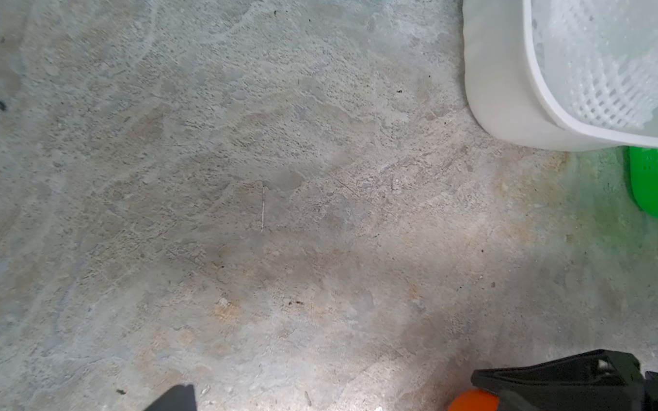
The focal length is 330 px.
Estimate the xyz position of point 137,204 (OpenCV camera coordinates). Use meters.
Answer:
(-0.093, 0.000, 0.166)

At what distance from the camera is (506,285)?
22.8cm

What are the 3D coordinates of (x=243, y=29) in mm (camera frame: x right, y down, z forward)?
(-47, -91, 186)

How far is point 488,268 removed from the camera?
225mm

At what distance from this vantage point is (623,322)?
26.3 cm

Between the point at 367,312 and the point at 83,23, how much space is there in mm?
202

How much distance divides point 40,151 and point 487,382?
0.843 ft

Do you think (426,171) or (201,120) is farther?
(426,171)

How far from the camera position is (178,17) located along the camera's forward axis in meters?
0.177

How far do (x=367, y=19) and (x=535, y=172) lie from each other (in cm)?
16.7

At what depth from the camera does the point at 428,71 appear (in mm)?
221

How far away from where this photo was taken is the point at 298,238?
0.187 meters

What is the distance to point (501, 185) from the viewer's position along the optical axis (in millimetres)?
233

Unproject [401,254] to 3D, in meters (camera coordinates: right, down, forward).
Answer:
(0.047, 0.030, 0.205)

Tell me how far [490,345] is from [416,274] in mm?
77

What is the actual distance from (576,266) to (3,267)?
0.357 metres

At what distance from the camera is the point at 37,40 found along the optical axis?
0.521 feet

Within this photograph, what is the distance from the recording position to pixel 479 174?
22.8 centimetres

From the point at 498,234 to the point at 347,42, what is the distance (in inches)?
6.41

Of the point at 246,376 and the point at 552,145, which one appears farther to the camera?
the point at 552,145

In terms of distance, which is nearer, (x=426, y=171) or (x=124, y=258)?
(x=124, y=258)
